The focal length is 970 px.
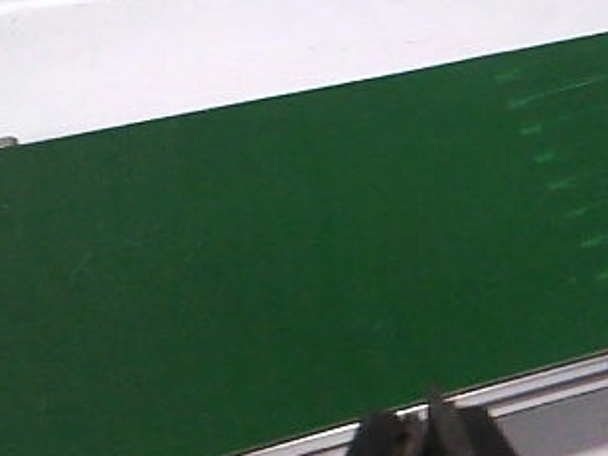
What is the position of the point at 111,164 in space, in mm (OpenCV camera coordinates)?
(-71, -23, 375)

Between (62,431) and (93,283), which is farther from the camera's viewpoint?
(93,283)

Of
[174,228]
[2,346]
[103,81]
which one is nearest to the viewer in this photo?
[2,346]

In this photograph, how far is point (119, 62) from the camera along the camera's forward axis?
512 millimetres

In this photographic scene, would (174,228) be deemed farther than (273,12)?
No

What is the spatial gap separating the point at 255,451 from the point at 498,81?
0.603 ft

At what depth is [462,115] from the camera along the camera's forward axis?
0.381 m

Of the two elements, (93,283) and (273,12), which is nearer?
(93,283)

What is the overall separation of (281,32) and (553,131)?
195mm

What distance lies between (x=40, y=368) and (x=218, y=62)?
0.231 m

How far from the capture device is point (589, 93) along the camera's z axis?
0.383m

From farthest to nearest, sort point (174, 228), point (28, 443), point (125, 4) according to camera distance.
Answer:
point (125, 4)
point (174, 228)
point (28, 443)

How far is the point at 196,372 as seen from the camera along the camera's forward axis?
31.7cm

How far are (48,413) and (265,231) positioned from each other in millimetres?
94

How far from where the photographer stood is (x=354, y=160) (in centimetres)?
36.9

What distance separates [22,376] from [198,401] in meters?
0.057

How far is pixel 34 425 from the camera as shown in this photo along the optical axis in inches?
12.18

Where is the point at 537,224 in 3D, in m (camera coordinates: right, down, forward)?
(0.085, -0.002, 0.344)

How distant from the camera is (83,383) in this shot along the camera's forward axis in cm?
31.7

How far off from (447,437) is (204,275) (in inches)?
9.30

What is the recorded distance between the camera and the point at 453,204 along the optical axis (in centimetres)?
35.3

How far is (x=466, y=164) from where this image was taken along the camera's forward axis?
36.5cm

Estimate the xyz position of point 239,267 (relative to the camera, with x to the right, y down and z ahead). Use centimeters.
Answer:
(-2.2, 1.4, 34.2)
